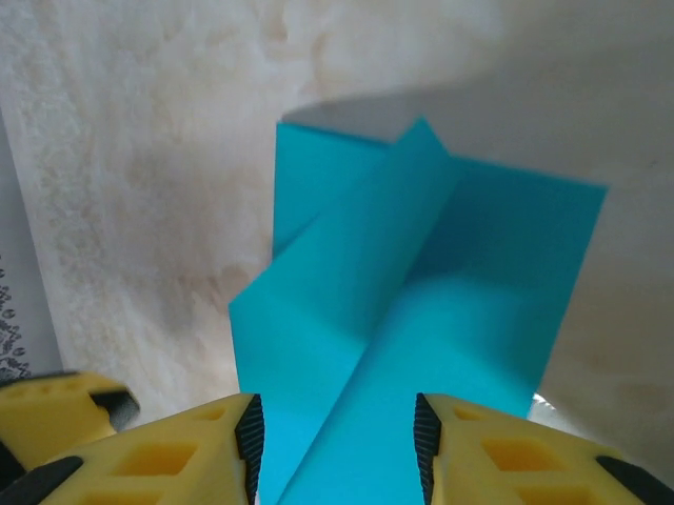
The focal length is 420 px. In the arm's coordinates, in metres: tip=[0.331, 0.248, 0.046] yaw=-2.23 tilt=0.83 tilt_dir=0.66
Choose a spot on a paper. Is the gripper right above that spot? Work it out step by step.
Paper: at (422, 274)
Spot straight below the gripper: (424, 362)
Error right in the picture: about -0.003 m
Error up in the picture: about 0.025 m
Picture right, in the arm's axes = (cos(yaw), sin(yaw)) = (cos(-2.23), sin(-2.23)) = (-0.612, -0.790)
Picture up, in the arm's axes = (-sin(yaw), cos(yaw)) = (0.790, -0.612)
Move = error right * picture right + error up * picture up = -0.003 * (-0.612, -0.790) + 0.025 * (0.790, -0.612) = (0.022, -0.013) m
Target = tip + move = (0.331, 0.248) + (0.022, -0.013) = (0.353, 0.235) m
Distance to move = sqrt(0.022^2 + (-0.013)^2) = 0.026 m
Lined up (within 0.02 m)? 0.026 >= 0.02, so no
